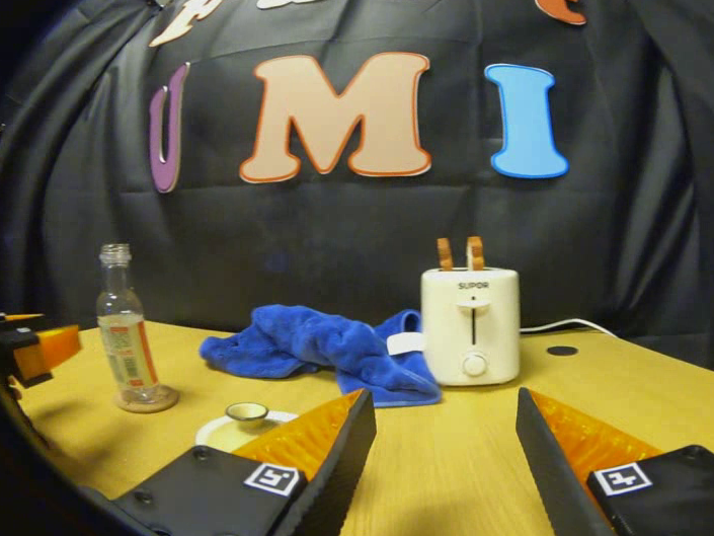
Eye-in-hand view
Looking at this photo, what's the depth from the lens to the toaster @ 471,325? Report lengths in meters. 0.38 meters
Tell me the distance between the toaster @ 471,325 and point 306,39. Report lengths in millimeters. 813 millimeters
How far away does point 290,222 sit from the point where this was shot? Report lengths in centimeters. 66 centimeters
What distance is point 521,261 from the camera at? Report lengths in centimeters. 58 centimeters
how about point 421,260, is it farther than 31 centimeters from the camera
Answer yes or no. yes
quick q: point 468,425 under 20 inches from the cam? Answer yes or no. yes
